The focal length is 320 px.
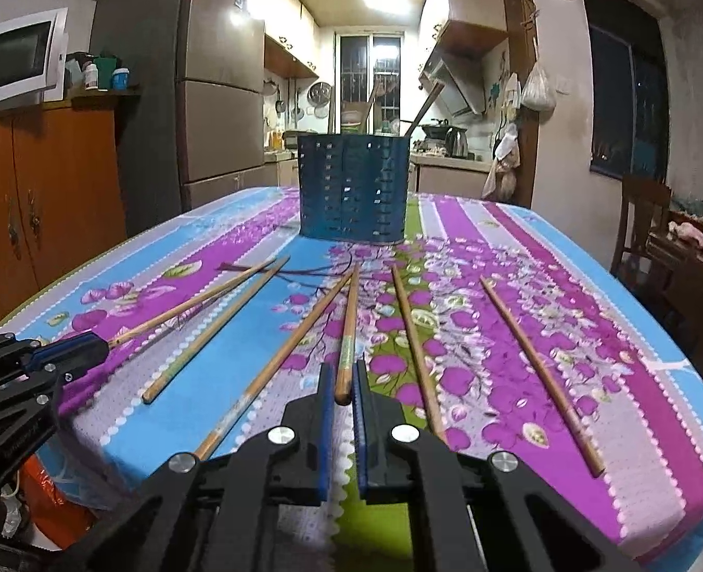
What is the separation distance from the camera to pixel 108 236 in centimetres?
80.8

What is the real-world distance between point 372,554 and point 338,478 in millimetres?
41

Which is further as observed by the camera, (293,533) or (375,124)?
(375,124)

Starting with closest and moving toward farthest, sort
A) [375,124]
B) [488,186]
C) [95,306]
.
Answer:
[95,306]
[488,186]
[375,124]

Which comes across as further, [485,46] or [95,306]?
[485,46]

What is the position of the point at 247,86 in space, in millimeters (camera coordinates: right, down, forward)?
(-421, -824, 1080)

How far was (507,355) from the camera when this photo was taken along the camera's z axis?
208 millimetres

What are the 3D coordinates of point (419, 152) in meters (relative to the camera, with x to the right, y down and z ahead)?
(0.497, -0.967, 2.148)

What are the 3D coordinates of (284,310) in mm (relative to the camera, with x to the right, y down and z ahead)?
(-55, 20, 258)

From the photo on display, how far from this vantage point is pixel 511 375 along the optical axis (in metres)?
0.188

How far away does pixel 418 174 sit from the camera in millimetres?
1698

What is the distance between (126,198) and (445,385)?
4.032ft

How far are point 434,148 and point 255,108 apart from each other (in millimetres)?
1340

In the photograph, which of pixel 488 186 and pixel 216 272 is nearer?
pixel 216 272

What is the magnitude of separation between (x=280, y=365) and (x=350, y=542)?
0.397ft

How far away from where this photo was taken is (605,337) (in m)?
0.220

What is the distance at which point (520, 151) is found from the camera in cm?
134.9

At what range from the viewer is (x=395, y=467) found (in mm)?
69

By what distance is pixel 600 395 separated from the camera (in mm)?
161

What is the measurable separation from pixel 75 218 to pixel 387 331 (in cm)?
95.9

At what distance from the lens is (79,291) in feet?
0.934

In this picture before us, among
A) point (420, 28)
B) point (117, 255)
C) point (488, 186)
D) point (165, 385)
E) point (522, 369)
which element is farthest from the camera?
point (420, 28)

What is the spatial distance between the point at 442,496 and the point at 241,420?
0.132 m
